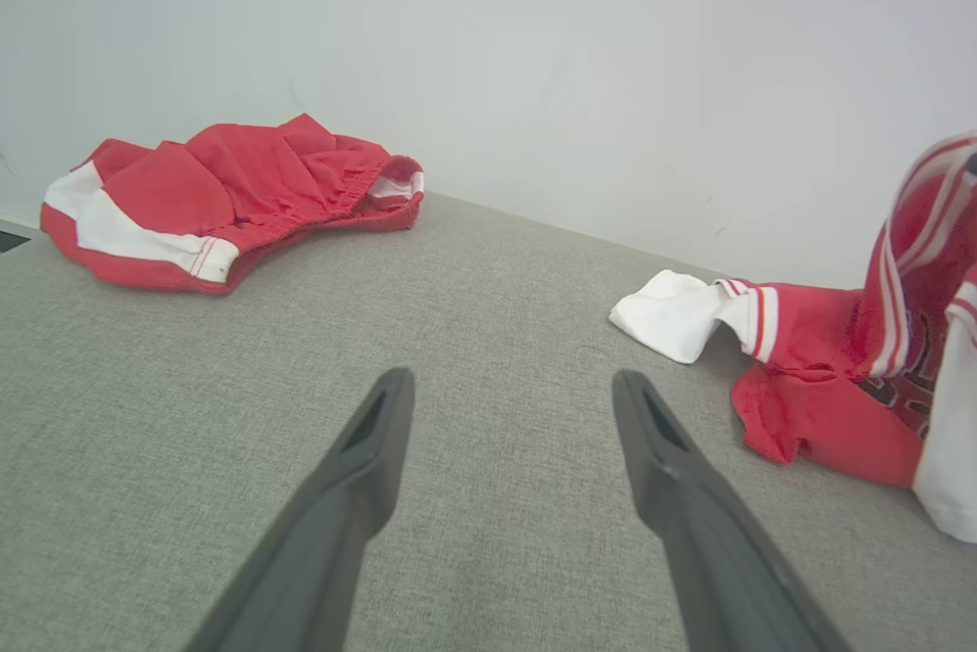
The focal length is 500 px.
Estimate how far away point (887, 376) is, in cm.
26.8
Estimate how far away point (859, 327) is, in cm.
28.3
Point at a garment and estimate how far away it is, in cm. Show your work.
Pixel: (169, 214)
Endpoints: (46, 232), (422, 181)
Apparent span = √((422 - 46)² + (232 - 181)²) = 379 px
Real span ≈ 24.2 cm
Depth = focal length · real span / apparent span = 500 · 24.2 / 379 = 31.9 cm
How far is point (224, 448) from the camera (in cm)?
20.5
